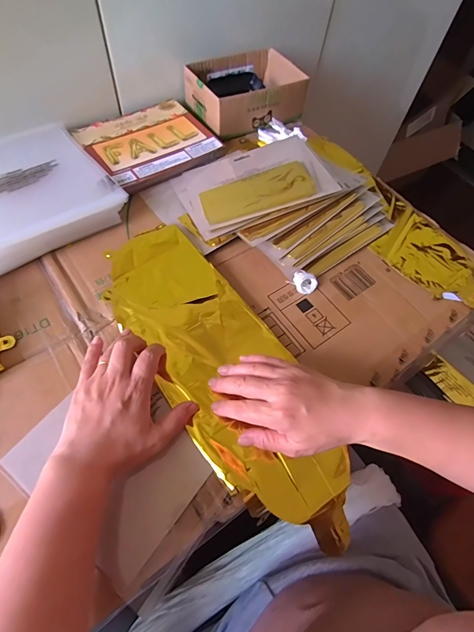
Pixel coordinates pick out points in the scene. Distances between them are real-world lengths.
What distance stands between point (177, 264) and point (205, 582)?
0.421 metres

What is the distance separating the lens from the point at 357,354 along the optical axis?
41.8 cm

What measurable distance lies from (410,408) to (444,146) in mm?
1856

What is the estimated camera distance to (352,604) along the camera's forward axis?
344 millimetres

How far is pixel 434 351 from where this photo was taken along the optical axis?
2.693ft

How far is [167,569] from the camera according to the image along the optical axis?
0.299 meters

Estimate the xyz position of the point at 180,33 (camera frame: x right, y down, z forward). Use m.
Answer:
(-0.119, -0.591, 0.720)

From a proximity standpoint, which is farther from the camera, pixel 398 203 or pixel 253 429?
pixel 398 203

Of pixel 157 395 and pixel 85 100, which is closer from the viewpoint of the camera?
pixel 157 395

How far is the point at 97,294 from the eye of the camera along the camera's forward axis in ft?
1.417

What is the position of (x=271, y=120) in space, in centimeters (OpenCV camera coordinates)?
(6.1, -35.2, 62.0)

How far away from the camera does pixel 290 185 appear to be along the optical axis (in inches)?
18.69

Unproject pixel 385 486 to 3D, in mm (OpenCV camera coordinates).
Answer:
(231, 266, 538)

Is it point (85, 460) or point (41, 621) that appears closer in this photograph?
point (41, 621)

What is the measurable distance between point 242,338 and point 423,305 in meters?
0.256

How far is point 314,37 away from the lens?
742mm

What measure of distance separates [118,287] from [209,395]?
0.181m

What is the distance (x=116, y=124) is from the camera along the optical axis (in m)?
0.589

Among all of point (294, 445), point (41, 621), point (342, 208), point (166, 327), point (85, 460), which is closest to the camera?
point (41, 621)

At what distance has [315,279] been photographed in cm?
45.9

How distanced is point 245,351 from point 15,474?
10.07 inches

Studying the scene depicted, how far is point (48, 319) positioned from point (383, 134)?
1465mm

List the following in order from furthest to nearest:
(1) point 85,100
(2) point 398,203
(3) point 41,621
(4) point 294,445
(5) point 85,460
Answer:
(1) point 85,100 → (2) point 398,203 → (4) point 294,445 → (5) point 85,460 → (3) point 41,621
